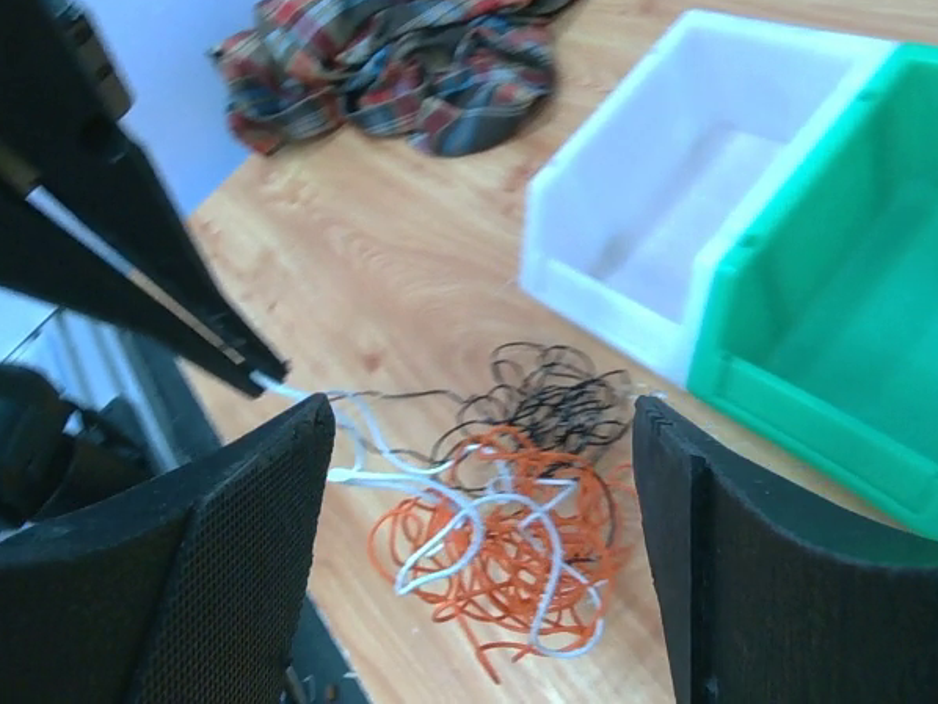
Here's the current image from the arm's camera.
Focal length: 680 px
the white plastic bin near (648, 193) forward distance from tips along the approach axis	25.0 centimetres
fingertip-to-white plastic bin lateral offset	right by 9.0 centimetres
